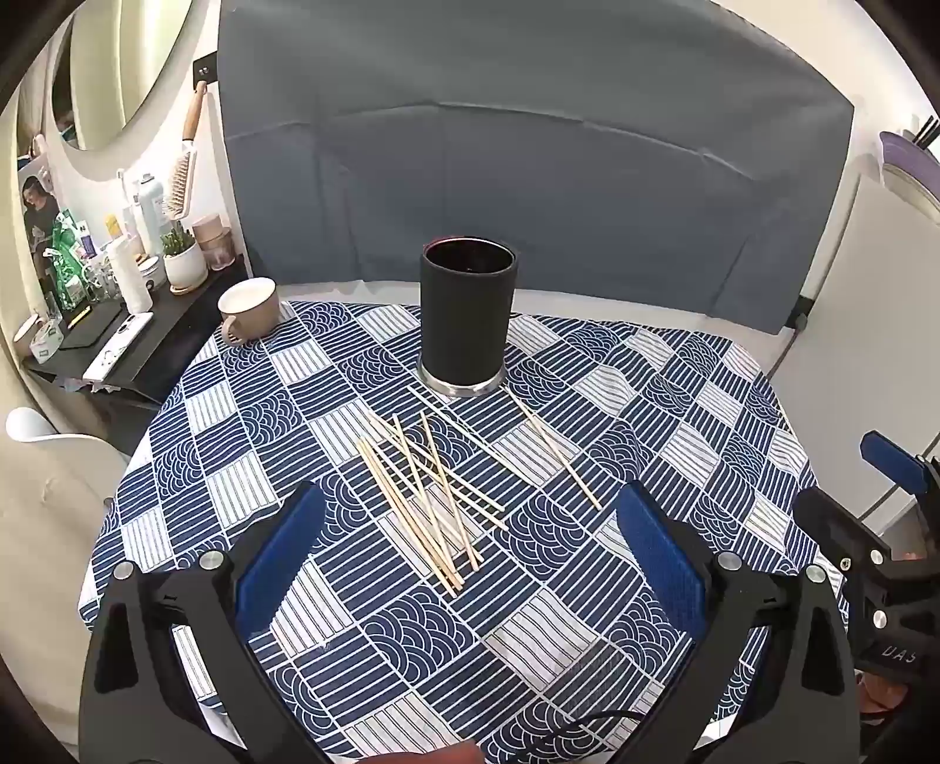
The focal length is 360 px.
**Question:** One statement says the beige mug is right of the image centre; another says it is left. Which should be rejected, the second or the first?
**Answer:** the first

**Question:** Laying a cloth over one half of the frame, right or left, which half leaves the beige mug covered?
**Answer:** left

